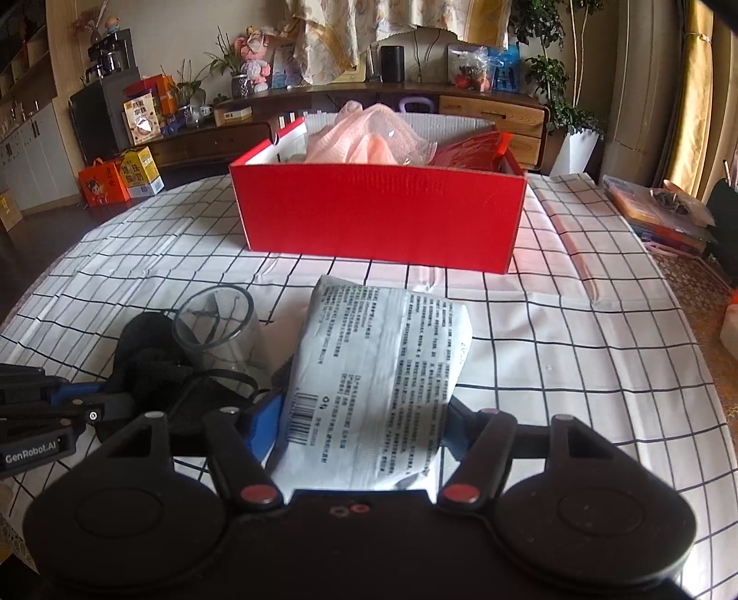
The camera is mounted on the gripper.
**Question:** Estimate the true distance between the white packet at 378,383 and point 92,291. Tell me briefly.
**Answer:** I get 42.2 cm.

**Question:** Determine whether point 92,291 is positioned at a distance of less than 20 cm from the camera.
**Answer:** no

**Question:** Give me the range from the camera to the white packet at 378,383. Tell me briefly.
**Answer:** It's 12.6 cm away.

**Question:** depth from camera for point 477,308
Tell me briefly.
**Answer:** The depth is 29.1 cm.

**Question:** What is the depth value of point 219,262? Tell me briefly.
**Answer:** I'd say 36.2 cm.

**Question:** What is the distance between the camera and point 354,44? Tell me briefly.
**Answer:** Estimated at 131.2 cm.

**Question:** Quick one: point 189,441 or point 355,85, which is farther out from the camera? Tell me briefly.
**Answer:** Probably point 355,85.

